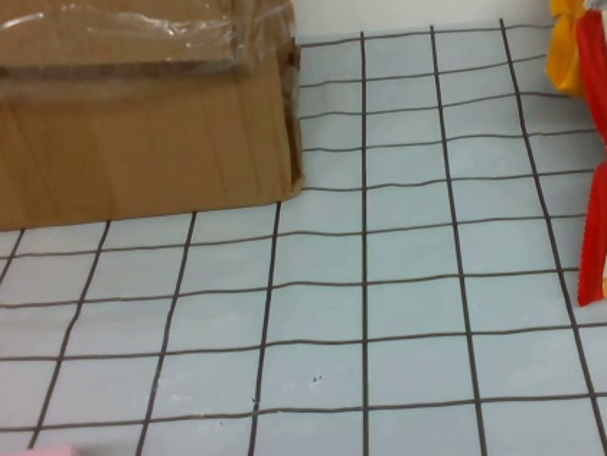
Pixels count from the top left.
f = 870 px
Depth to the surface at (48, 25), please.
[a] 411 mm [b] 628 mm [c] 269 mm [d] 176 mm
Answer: [a] 411 mm
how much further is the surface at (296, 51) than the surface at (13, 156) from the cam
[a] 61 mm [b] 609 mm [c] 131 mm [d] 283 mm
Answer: [c] 131 mm
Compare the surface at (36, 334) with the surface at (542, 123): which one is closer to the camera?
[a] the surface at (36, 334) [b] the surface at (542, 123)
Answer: [a] the surface at (36, 334)
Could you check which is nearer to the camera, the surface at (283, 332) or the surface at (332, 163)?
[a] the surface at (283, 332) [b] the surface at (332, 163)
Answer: [a] the surface at (283, 332)
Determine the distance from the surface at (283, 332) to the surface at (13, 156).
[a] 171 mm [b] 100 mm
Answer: [a] 171 mm
